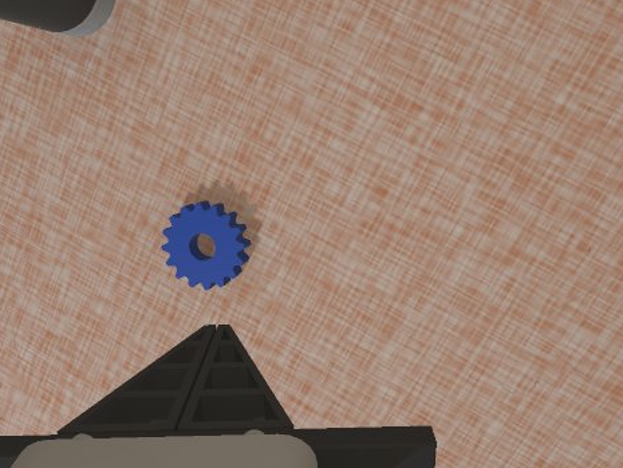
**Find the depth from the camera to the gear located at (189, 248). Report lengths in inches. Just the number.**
11

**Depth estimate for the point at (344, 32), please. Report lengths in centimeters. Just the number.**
25

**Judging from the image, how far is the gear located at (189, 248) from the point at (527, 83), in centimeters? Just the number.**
18

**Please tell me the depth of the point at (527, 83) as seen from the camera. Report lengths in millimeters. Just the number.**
234

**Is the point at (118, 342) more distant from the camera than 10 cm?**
yes

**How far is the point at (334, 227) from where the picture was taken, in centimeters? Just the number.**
27

